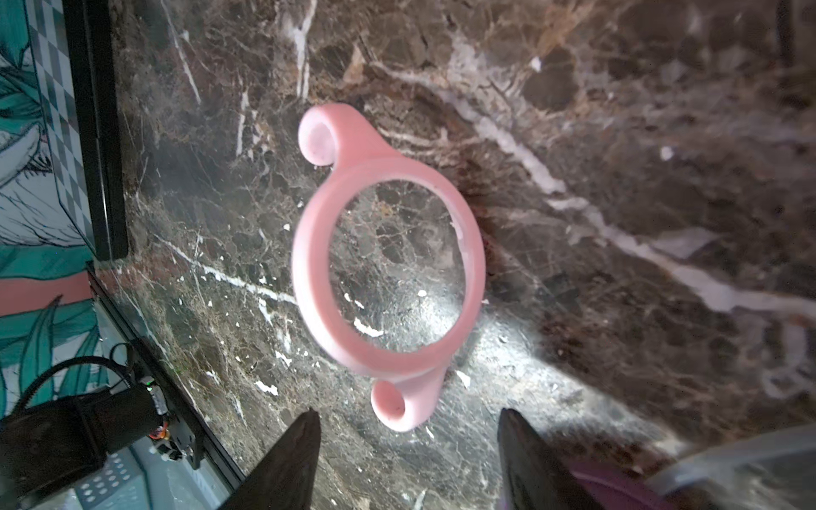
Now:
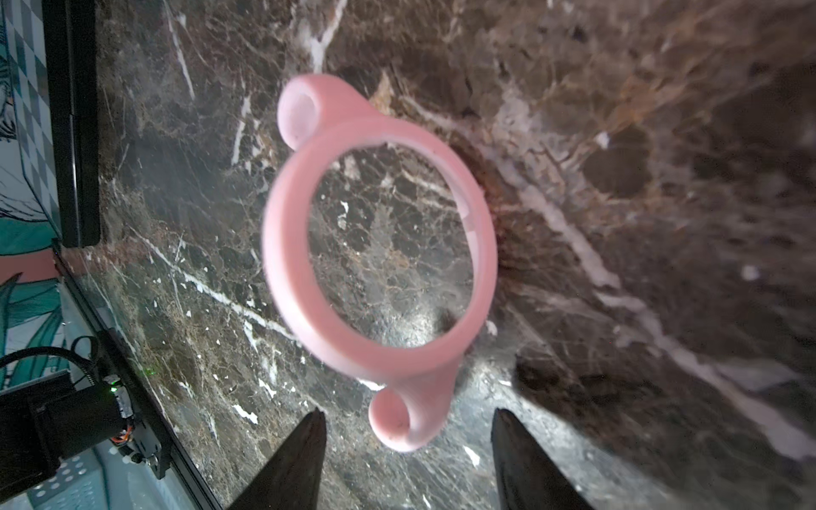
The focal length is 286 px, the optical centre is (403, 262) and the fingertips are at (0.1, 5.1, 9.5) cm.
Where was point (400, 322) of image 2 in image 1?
[390, 267]
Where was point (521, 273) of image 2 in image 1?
[484, 198]
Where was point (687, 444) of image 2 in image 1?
[638, 321]
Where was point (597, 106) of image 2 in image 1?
[528, 36]
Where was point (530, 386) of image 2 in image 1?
[504, 299]
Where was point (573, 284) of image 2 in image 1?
[528, 197]
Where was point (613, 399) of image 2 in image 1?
[573, 294]
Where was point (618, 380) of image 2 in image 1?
[575, 275]
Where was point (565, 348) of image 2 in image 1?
[528, 257]
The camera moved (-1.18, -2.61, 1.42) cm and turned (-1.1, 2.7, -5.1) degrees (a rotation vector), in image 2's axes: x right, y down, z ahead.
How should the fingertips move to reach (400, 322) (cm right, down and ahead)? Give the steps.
In image 1: (390, 267)
Lens distortion: small
Corrected for the turn = (390, 267) rotated by (1.1, -2.7, 5.1) degrees = (376, 260)
Disparity in y = 260 − 322 = -62 px
Pixels from centre = 260 − 262 = -2 px
Depth = (focal length × move down − pixels from centre × move ahead) / disparity = (286 × (-2.61) − (-2) × 1.42) / (-62) = (-746.46 − (-2.84)) / (-62) = -743.62 / (-62) = 12.0 cm
Right of the camera = (x − centre x) × depth / focal length = (400 − 403) × 12.0 / 286 = -0.1 cm
Down from the camera = (y − centre y) × depth / focal length = (322 − 262) × 12.0 / 286 = 2.5 cm
From the fingertips = (right, down, depth) − fingertips = (-0.1, 2.5, 12.0) − (0.1, 5.1, 9.5) = (-0.2, -2.6, 2.5) cm
Between the fingers? no
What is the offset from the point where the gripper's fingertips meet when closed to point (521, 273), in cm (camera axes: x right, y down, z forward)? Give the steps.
In image 1: (484, 198)
Lens distortion: small
Corrected for the turn = (484, 198) rotated by (1.1, -2.7, 5.1) degrees = (475, 200)
Disparity in y = 200 − 273 = -73 px
Pixels from centre = 200 − 262 = -62 px
Depth = (focal length × move down − pixels from centre × move ahead) / disparity = (286 × (-2.61) − (-62) × 1.42) / (-73) = (-746.46 − (-88.04)) / (-73) = -658.42 / (-73) = 9.0 cm
Right of the camera = (x − centre x) × depth / focal length = (521 − 403) × 9.0 / 286 = 3.7 cm
Down from the camera = (y − centre y) × depth / focal length = (273 − 262) × 9.0 / 286 = 0.3 cm
From the fingertips = (right, down, depth) − fingertips = (3.7, 0.3, 9.0) − (0.1, 5.1, 9.5) = (3.6, -4.8, -0.5) cm
Between the fingers? no
